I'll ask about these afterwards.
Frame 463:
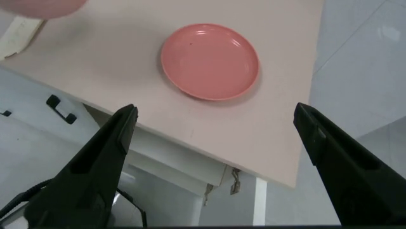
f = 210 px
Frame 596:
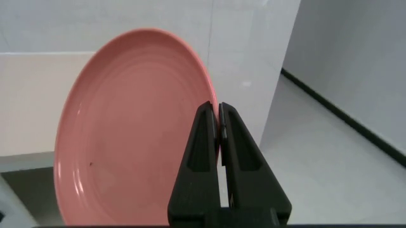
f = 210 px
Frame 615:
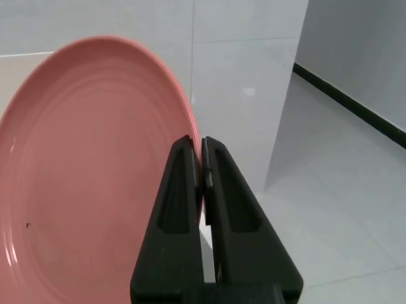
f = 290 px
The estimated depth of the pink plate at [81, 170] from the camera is 7 in.
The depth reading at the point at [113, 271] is 6 in.
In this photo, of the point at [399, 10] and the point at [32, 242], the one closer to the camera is the point at [32, 242].
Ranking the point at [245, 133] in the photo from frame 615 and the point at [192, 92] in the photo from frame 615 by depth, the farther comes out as the point at [245, 133] in the photo from frame 615.
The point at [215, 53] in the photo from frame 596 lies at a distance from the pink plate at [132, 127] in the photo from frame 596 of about 35 in.
